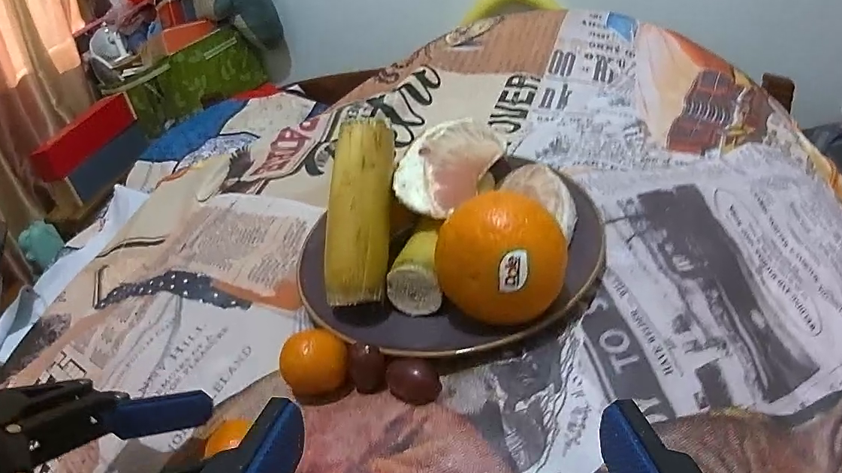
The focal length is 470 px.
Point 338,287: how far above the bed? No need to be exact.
24 mm
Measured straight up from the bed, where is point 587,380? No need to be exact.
0 mm
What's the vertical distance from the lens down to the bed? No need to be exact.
183 mm
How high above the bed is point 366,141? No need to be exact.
80 mm
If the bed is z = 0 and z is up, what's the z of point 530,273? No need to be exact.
45 mm
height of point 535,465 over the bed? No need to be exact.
0 mm
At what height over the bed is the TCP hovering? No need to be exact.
69 mm
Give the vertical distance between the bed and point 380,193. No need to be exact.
56 mm
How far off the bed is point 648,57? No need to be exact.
18 mm
